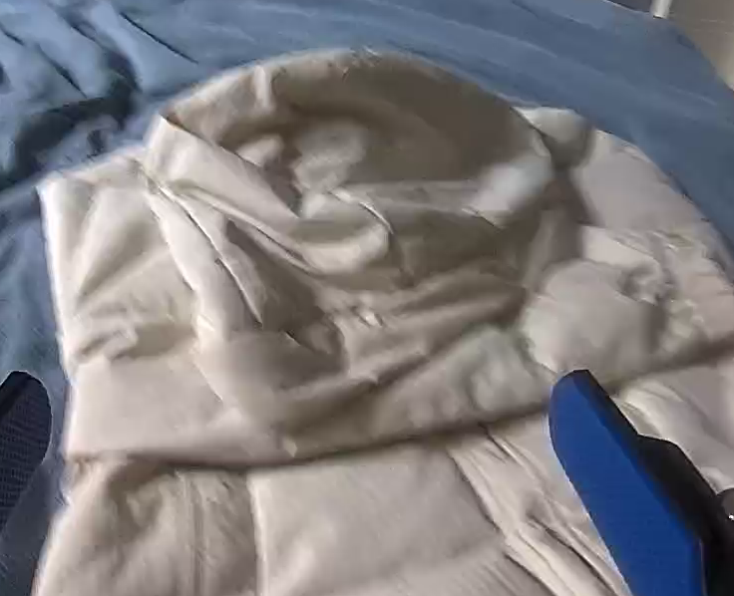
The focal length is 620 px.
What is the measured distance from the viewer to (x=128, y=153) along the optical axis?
443mm

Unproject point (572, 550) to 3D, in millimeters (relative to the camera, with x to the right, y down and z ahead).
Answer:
(94, 116, 252)

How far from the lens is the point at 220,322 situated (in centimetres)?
28.7

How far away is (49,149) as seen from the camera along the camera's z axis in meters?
0.46

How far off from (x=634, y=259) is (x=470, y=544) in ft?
0.83

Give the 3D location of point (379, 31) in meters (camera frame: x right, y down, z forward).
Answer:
(0.019, -0.315, 0.684)

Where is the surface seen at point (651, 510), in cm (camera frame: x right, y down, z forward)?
(4.2, 3.2, 8.0)

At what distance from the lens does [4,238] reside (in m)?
0.38

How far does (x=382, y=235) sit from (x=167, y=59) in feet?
1.24

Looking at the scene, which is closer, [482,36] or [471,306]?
[471,306]

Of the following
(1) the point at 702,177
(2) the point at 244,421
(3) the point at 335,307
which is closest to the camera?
(2) the point at 244,421

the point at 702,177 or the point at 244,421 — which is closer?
the point at 244,421

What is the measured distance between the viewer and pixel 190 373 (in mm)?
297

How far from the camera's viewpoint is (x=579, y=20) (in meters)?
0.81

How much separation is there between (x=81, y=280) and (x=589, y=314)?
0.31 metres

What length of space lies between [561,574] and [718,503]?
18.7 cm

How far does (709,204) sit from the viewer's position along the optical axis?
577 mm

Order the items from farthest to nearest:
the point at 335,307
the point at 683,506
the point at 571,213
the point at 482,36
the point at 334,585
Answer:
the point at 482,36, the point at 571,213, the point at 335,307, the point at 334,585, the point at 683,506

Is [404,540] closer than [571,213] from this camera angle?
Yes

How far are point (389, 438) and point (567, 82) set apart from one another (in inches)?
21.18

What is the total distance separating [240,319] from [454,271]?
5.11 inches

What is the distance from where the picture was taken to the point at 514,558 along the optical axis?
252 millimetres

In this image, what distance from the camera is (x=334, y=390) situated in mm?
295
